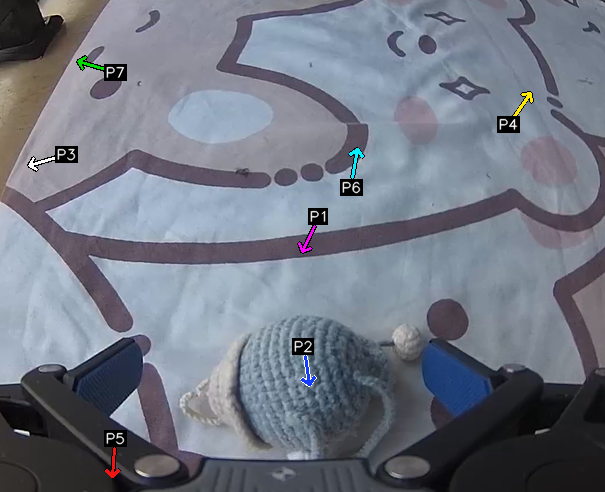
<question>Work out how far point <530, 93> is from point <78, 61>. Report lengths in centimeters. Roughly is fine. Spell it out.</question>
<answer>Thirty-six centimetres</answer>
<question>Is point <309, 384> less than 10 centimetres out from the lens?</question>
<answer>No</answer>
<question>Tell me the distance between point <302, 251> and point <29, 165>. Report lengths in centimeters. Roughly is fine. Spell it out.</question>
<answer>Nineteen centimetres</answer>
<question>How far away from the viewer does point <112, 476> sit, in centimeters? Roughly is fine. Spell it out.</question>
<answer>Six centimetres</answer>
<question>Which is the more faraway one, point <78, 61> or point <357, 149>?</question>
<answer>Point <78, 61></answer>
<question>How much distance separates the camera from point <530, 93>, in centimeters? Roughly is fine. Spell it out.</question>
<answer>Twenty-seven centimetres</answer>
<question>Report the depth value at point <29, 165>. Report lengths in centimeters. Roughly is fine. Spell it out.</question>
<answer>Twenty-four centimetres</answer>
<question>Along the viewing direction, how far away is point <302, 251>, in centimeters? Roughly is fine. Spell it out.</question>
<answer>Twenty centimetres</answer>
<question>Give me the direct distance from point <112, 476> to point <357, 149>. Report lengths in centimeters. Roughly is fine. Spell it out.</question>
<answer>Twenty-one centimetres</answer>
